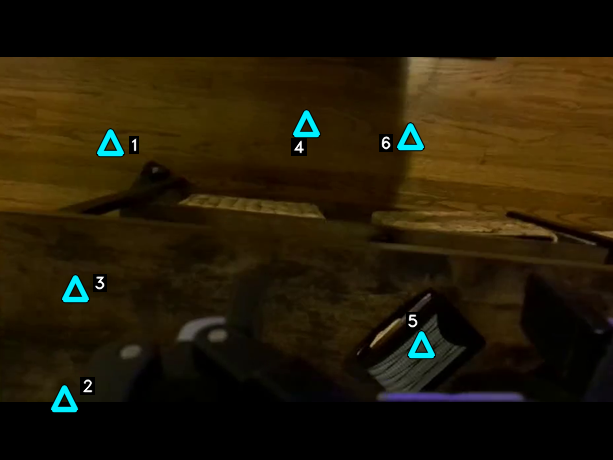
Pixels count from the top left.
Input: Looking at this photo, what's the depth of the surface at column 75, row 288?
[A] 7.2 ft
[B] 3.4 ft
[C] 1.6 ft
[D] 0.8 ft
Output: [C]
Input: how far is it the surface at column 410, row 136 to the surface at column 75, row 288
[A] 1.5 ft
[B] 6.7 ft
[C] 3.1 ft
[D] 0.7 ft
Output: [C]
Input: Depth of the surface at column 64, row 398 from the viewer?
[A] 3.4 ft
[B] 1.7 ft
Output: [B]
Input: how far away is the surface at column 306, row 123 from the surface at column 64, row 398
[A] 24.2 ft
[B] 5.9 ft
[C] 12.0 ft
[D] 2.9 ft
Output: [D]
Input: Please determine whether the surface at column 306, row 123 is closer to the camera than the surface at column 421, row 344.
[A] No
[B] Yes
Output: [A]
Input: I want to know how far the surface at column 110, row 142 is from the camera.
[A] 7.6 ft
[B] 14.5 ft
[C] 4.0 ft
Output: [C]
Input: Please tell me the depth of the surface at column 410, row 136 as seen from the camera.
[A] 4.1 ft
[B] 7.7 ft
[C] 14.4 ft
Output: [A]
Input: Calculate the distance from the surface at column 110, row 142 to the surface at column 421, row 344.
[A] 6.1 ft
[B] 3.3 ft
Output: [B]
